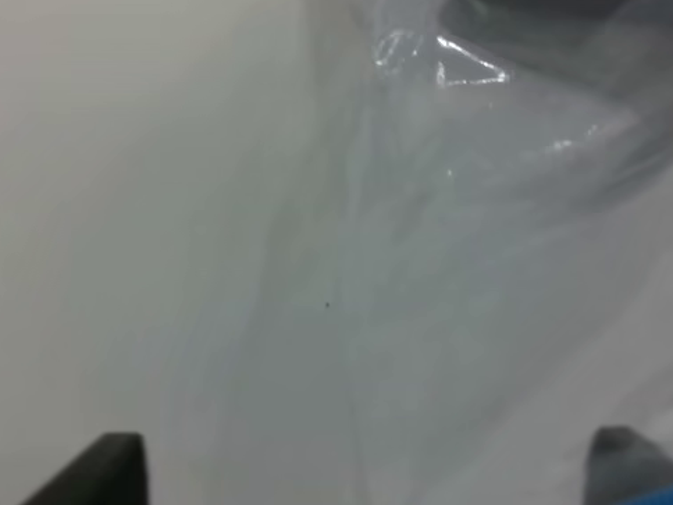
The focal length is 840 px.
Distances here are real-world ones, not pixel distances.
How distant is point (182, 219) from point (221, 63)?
0.054 meters

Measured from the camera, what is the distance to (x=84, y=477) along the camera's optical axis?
106 mm

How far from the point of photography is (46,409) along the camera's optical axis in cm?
27.1

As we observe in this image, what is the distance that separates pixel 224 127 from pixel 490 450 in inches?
5.23

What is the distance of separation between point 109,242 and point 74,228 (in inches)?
0.63

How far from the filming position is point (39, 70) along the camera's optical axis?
1.029 ft

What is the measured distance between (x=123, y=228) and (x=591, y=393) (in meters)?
0.157

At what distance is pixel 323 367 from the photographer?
0.777ft

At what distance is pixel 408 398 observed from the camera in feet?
0.736

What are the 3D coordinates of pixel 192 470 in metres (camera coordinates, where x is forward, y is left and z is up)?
(0.243, 0.042, -0.063)

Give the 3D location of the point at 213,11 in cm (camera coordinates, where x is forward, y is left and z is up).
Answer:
(29.0, 4.1, 8.1)

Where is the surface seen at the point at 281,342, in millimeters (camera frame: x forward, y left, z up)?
(244, 16, -26)

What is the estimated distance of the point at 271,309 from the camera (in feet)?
0.815

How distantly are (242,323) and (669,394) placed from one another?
4.70 inches

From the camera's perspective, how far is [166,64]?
0.291m

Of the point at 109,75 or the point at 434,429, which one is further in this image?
the point at 109,75

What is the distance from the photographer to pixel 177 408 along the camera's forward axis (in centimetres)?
25.1

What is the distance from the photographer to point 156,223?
0.899 ft

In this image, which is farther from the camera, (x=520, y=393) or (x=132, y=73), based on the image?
(x=132, y=73)

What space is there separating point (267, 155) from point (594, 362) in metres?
0.117
